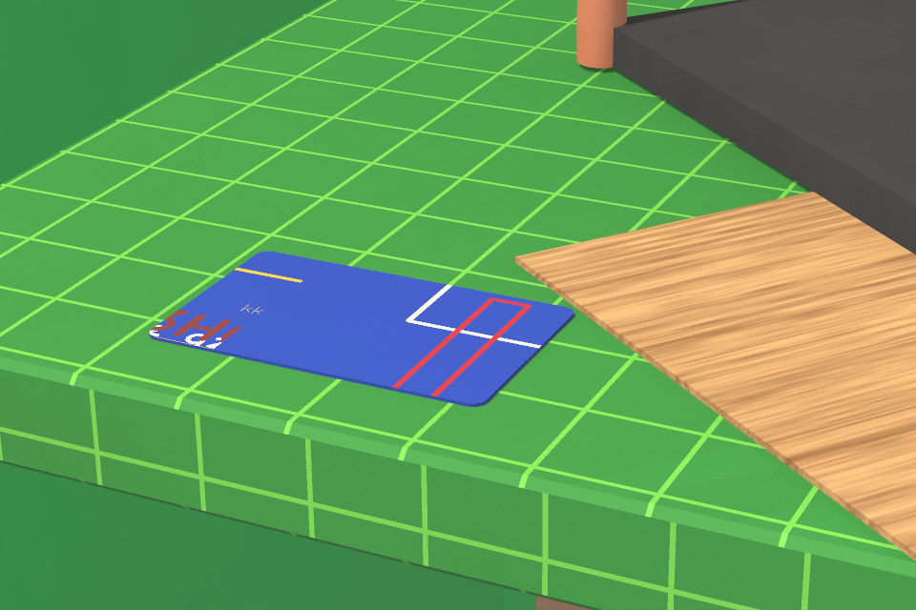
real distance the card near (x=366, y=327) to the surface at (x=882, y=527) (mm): 140
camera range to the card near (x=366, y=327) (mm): 513
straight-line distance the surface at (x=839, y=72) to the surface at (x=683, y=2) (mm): 121
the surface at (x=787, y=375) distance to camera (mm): 486
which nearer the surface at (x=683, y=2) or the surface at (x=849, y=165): surface at (x=849, y=165)
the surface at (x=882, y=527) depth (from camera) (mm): 427
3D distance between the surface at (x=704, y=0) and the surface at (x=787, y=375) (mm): 283
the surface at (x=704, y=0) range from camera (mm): 743
